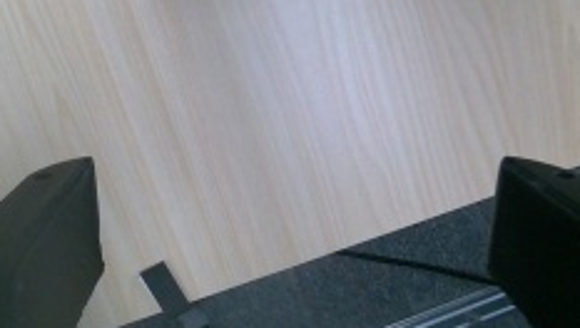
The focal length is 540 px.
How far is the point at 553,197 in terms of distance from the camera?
0.085m

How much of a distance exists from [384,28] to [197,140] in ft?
0.498

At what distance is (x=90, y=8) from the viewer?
0.342 meters

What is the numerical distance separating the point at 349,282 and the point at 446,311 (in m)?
0.231

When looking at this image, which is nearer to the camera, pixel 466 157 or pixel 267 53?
pixel 267 53

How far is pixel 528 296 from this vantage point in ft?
0.301

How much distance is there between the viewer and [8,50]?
0.338m

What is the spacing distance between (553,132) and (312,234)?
199 millimetres

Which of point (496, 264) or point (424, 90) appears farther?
point (424, 90)

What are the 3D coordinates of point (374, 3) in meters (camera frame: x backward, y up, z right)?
(-0.375, 0.110, 0.057)

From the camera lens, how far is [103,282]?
1.282 ft

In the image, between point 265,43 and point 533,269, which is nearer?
point 533,269

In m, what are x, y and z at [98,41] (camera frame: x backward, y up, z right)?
(-0.348, 0.082, -0.127)

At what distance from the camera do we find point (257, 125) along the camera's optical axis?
0.383 metres

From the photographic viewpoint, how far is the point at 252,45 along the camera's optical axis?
0.368 meters

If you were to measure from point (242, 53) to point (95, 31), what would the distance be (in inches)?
3.88

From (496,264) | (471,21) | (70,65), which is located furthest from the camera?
(471,21)

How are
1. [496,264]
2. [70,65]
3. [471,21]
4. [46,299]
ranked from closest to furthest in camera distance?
[46,299] < [496,264] < [70,65] < [471,21]

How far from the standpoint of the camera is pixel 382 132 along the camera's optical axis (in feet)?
1.314

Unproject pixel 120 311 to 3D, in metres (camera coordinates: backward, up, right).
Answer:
(-0.399, -0.111, -0.127)

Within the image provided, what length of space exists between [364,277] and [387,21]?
0.823m

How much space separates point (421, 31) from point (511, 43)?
2.71 inches

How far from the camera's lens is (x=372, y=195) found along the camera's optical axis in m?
0.412
